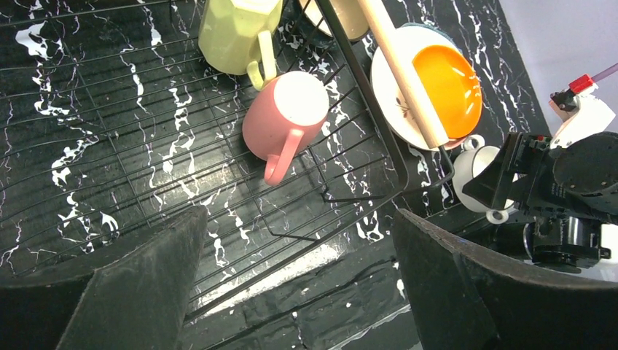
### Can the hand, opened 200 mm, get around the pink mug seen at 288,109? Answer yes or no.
Yes

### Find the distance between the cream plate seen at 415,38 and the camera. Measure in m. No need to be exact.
Roughly 0.51 m

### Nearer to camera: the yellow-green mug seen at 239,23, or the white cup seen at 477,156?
The yellow-green mug

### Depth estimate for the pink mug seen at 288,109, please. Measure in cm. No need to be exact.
Roughly 30 cm

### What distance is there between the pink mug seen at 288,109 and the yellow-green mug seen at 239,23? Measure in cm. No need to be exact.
Roughly 10 cm

